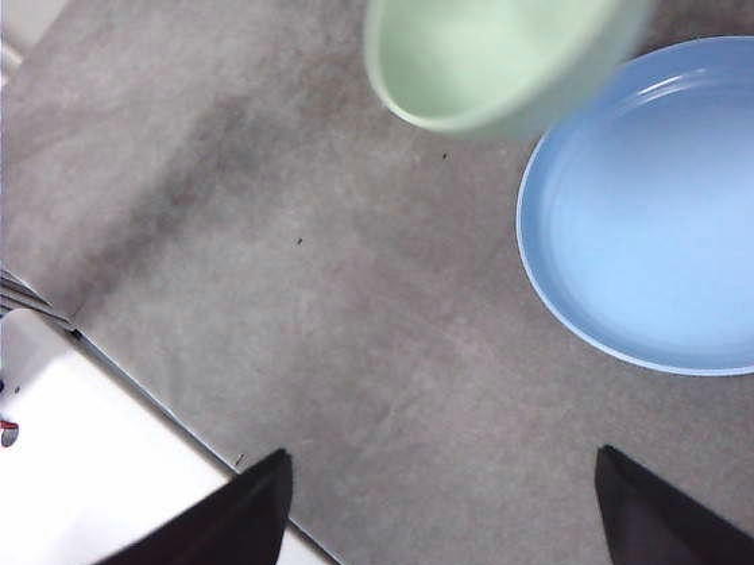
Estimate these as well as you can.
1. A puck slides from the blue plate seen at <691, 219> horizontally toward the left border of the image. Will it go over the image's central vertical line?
Yes.
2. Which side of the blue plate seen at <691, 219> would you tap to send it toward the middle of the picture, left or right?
Right.
